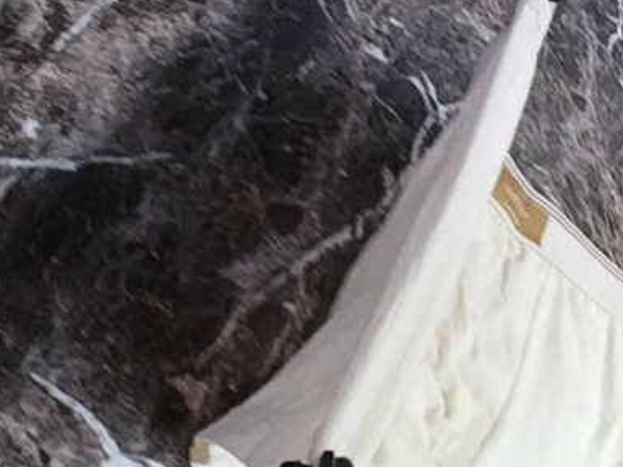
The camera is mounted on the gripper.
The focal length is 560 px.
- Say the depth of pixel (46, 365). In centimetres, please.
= 18.9
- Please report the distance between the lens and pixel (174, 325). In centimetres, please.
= 21.3
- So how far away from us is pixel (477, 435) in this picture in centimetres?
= 25.0
